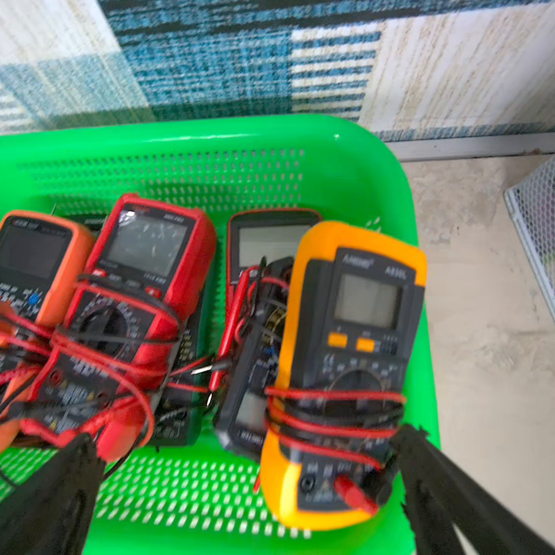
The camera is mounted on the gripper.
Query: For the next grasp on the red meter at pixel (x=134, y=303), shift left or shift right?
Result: left
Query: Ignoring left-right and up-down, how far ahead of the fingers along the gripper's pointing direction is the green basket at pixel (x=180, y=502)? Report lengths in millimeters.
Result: 56
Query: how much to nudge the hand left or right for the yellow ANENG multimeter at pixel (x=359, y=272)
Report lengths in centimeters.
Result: right 5.5
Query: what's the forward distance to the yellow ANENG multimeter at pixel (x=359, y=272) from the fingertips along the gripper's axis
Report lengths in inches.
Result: 3.1
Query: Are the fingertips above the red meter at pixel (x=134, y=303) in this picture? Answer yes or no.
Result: no
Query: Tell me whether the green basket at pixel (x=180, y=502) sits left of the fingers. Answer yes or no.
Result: yes
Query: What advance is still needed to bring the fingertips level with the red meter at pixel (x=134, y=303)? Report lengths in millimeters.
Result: 112
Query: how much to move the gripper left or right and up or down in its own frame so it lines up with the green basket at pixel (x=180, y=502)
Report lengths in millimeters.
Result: left 44 and down 124
